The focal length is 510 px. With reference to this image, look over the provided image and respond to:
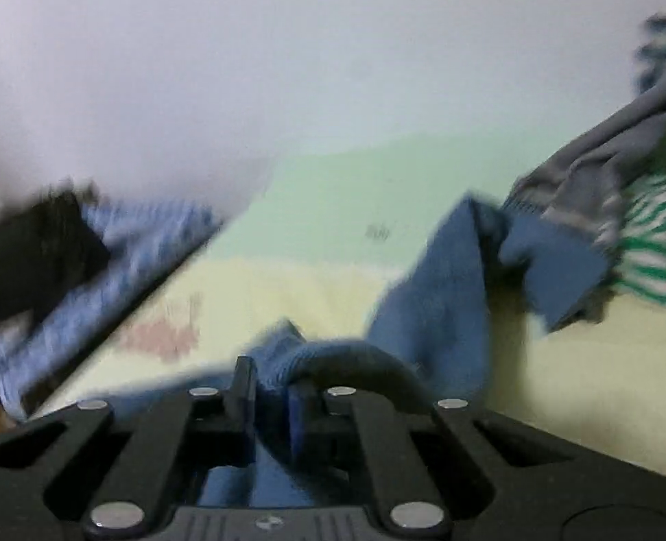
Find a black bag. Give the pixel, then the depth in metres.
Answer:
[26,249], 0.682 metres

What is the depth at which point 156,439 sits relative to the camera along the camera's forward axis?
0.07 metres

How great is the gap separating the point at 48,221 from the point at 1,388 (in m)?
0.26

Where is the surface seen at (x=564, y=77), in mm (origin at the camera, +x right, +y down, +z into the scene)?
(257, -203, 488)

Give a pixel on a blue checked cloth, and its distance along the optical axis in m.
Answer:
(82, 291), 0.714 m

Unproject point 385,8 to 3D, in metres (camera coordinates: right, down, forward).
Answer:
(0.068, -0.301, 0.536)

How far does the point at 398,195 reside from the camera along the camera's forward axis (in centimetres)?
57.4

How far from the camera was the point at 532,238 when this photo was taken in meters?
0.35

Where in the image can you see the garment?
(438, 291)

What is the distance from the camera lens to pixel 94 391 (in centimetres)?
48.8

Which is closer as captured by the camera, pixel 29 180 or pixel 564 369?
pixel 564 369

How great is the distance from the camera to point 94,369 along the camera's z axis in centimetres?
52.0

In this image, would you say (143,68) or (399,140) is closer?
(399,140)

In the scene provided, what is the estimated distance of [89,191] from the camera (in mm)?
1117

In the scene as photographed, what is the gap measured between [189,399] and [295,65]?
2.083 ft

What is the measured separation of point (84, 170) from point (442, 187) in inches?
35.75

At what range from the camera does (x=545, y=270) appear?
0.35 m

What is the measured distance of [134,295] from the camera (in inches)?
27.94

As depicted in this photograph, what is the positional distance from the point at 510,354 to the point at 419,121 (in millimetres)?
371

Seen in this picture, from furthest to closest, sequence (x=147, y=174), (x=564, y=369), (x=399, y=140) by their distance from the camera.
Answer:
(x=147, y=174), (x=399, y=140), (x=564, y=369)

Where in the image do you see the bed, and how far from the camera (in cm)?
(342, 223), 57.5 cm
